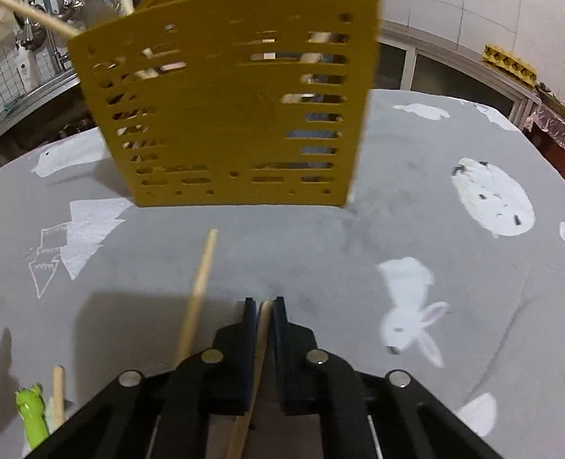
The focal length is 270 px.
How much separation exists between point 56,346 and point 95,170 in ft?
0.531

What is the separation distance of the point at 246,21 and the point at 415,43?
1.118 metres

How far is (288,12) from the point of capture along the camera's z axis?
3.28 inches

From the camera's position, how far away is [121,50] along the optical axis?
0.287ft

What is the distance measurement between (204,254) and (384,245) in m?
0.105

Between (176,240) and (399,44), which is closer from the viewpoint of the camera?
(176,240)

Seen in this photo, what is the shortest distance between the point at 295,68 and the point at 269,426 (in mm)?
157

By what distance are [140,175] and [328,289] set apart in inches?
5.23

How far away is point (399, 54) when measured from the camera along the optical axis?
88.3 centimetres

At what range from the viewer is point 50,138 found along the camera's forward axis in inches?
25.00

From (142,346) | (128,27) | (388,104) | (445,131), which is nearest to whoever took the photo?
(128,27)

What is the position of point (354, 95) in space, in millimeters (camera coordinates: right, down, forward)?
(36, -65, 116)

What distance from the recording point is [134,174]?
0.495 feet

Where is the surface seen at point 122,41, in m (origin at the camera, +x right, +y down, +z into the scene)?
(-0.071, -0.088, 0.084)

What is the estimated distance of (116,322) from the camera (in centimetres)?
11.8

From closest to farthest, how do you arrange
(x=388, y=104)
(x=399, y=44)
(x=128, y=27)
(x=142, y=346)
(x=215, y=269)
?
1. (x=128, y=27)
2. (x=142, y=346)
3. (x=215, y=269)
4. (x=388, y=104)
5. (x=399, y=44)

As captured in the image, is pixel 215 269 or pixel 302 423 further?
pixel 215 269

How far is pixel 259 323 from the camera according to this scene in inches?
4.79

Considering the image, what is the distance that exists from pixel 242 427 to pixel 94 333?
94 mm

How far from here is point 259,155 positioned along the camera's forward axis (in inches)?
5.67

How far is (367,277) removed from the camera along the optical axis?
0.453ft

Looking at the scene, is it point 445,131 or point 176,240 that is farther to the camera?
point 445,131

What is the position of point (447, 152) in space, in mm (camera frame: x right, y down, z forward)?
(159, -74, 215)
